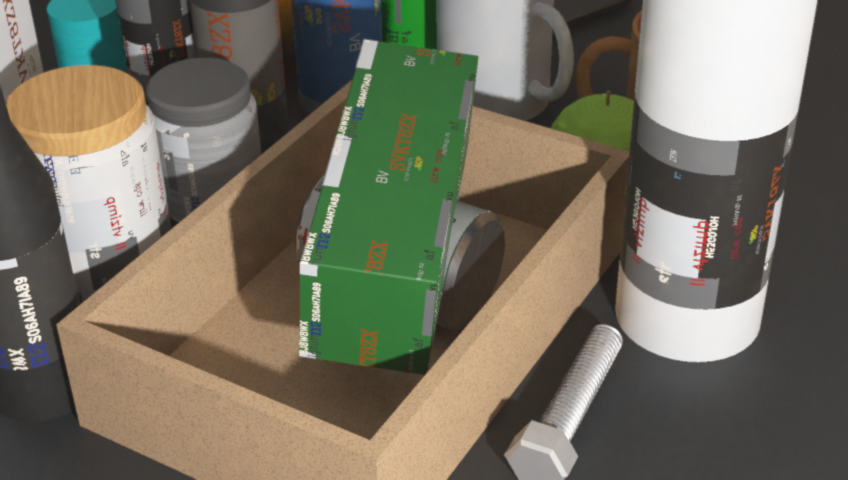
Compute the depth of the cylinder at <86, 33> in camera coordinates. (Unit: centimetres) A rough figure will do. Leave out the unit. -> 105
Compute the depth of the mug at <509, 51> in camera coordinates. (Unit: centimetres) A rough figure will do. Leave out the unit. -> 98
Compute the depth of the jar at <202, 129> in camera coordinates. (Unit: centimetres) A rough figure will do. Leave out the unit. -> 87
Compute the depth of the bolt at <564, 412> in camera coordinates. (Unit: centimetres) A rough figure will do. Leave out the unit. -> 74
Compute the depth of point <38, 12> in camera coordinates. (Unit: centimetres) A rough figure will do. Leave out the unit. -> 117
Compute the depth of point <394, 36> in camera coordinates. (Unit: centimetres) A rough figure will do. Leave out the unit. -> 106
